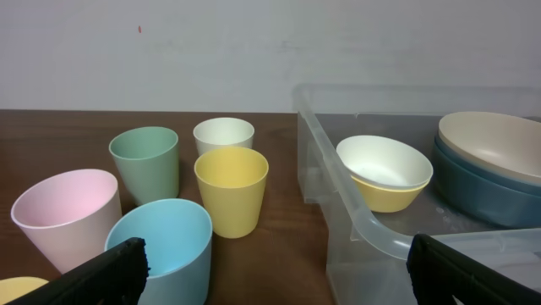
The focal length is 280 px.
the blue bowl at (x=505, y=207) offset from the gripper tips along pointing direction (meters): 0.170
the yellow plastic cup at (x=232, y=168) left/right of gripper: left
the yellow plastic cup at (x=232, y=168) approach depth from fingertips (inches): 8.5
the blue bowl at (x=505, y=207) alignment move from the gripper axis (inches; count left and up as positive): (-10.0, -4.4)
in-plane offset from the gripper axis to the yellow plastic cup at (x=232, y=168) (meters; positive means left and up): (0.048, -0.089)
